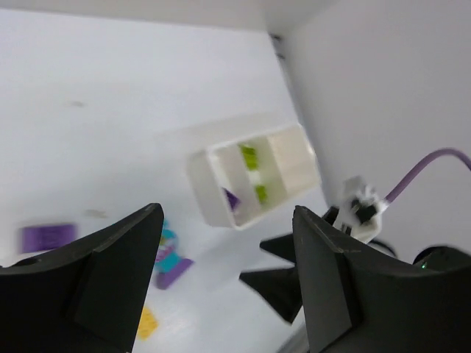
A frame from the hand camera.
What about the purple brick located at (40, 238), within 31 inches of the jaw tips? yep
